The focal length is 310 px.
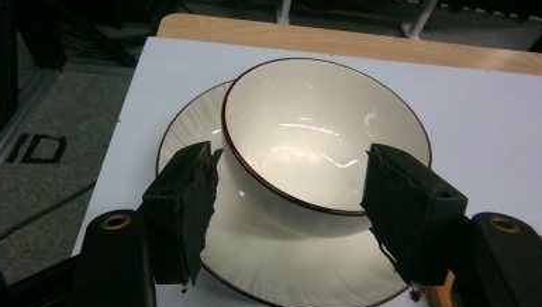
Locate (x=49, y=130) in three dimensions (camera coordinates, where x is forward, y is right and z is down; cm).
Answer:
(97.9, -72.9, -7.7)

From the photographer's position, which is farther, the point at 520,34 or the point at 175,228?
the point at 520,34

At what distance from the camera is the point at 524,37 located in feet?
6.920

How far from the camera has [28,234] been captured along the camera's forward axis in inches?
30.06

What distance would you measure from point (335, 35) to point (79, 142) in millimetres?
907

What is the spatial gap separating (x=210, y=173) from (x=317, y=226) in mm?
66

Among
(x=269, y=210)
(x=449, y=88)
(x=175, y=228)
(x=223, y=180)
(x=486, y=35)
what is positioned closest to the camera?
(x=175, y=228)

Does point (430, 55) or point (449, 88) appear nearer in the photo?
point (449, 88)

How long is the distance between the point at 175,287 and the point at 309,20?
1795 millimetres

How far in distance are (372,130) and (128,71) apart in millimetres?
1251

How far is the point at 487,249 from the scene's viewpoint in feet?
0.200

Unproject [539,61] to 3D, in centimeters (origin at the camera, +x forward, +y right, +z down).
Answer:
(46.0, 39.5, -13.6)

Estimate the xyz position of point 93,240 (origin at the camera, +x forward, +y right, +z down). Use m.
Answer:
(0.060, -0.036, 0.017)

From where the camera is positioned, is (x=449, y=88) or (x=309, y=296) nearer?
(x=309, y=296)

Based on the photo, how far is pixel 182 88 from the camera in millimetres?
274

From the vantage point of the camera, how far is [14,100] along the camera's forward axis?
3.255 feet

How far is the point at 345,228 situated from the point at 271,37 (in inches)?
11.99

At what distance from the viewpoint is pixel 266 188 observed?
131mm

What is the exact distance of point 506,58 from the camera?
449 millimetres

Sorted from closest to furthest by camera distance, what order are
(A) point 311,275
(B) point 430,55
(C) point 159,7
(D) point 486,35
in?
(A) point 311,275
(B) point 430,55
(C) point 159,7
(D) point 486,35

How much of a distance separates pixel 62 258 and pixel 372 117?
84.7 cm

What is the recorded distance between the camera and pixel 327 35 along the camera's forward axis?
40.8 cm

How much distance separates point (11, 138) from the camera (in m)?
0.935
